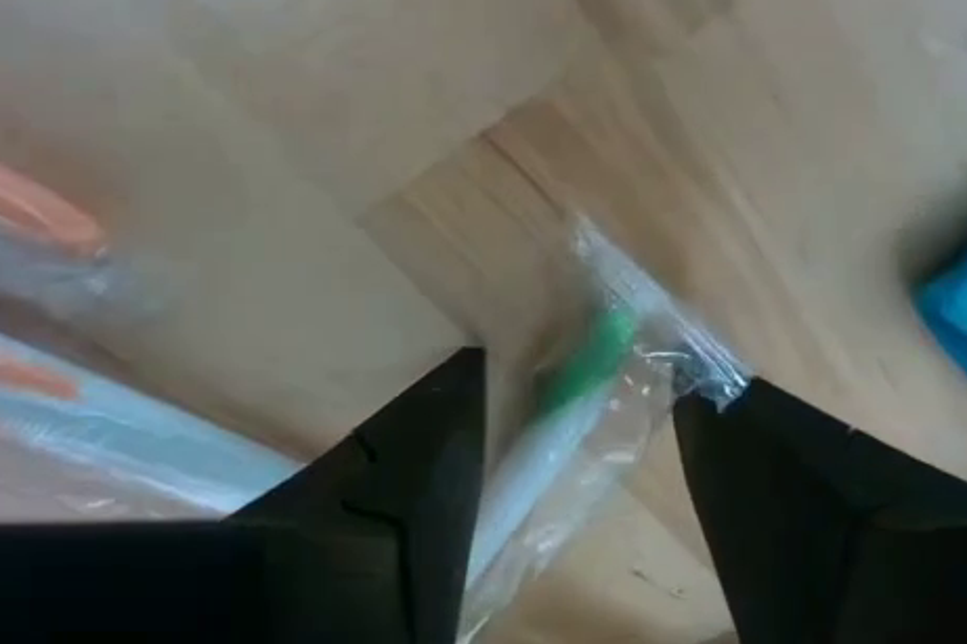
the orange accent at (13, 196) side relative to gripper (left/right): Left.
